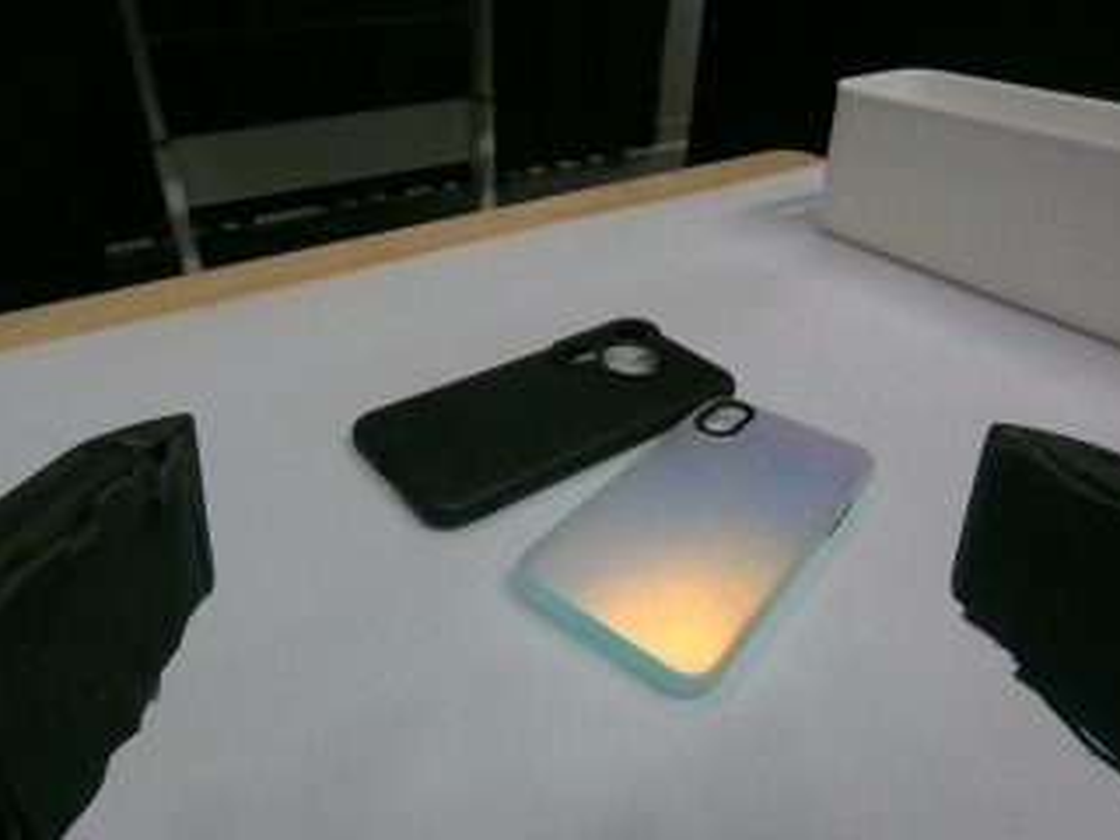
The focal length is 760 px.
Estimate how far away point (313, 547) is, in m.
0.266
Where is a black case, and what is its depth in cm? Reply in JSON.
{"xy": [540, 418], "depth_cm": 31.8}
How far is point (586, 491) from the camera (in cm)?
29.6
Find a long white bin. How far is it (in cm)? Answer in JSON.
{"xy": [1048, 211], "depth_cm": 39.4}
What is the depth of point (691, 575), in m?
0.249
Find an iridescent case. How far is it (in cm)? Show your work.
Pixel: (698, 544)
Edges: (623, 469), (781, 590)
Size in pixels = √((781 − 623)² + (590 − 469)²) = 199 px
Real size ≈ 7.2 cm
Depth = focal length × real size / size in pixels = 760 × 7.2 / 199 = 27.5 cm
